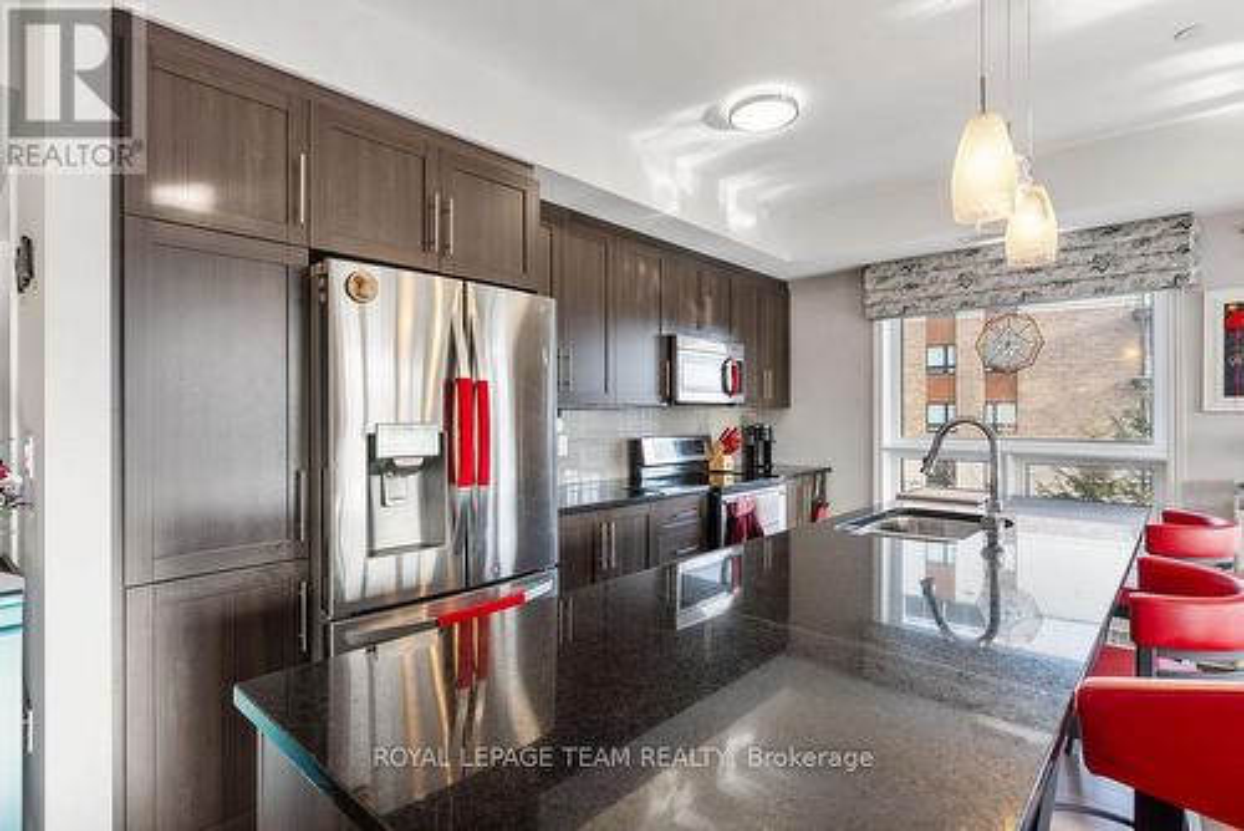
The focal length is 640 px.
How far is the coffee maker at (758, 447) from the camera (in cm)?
457.8
